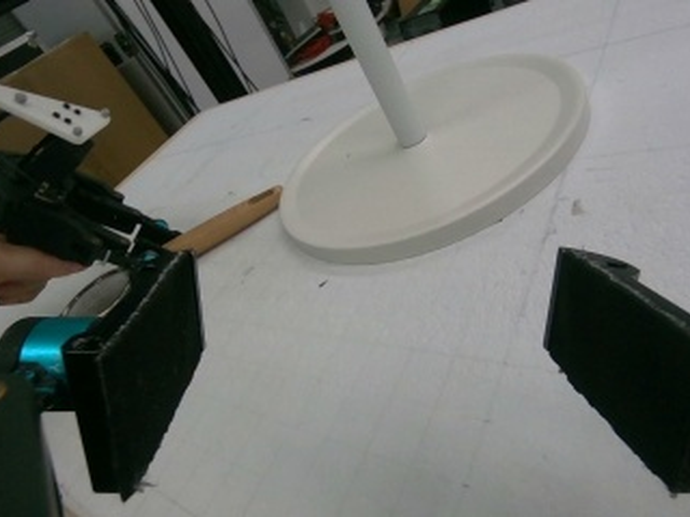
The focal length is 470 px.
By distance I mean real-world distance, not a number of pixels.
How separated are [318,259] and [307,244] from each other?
0.011 meters

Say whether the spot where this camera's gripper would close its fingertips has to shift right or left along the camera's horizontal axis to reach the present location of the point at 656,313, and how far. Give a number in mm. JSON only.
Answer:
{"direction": "right", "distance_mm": 43}

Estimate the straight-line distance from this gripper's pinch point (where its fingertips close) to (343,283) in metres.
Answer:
0.142

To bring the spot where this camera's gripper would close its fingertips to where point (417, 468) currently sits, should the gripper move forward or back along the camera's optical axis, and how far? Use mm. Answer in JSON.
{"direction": "forward", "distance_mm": 49}

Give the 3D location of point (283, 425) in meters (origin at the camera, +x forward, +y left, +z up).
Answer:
(0.202, 0.027, -0.073)

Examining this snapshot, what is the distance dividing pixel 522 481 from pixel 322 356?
104 mm

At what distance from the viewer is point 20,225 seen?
281 mm

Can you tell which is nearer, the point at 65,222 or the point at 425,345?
the point at 425,345

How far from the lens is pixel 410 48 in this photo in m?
0.476

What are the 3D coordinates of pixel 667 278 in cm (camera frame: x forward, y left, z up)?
(17.1, -11.5, -0.7)

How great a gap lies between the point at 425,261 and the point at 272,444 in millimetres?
113

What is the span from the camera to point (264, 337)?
9.97 inches

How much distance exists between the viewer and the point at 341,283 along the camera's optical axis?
0.256 meters

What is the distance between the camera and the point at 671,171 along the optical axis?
0.206 m

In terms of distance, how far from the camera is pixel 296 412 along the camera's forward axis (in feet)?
0.670

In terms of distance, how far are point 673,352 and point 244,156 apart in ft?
1.518

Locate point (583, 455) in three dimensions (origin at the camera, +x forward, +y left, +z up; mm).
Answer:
(142, -71, -59)

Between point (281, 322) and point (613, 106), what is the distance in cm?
21.5

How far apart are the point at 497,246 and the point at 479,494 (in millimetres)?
112

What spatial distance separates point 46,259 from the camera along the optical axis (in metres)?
0.296

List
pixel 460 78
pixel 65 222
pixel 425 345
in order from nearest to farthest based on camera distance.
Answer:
1. pixel 425 345
2. pixel 65 222
3. pixel 460 78

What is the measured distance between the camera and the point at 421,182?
271 millimetres

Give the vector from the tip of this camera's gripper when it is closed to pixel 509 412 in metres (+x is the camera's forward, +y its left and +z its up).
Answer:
(0.049, -0.052, -0.044)

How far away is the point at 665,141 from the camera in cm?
22.1

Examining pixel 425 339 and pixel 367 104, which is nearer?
pixel 425 339

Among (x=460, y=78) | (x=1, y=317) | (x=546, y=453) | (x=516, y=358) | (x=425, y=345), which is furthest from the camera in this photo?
(x=1, y=317)

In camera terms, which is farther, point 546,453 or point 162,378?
point 546,453
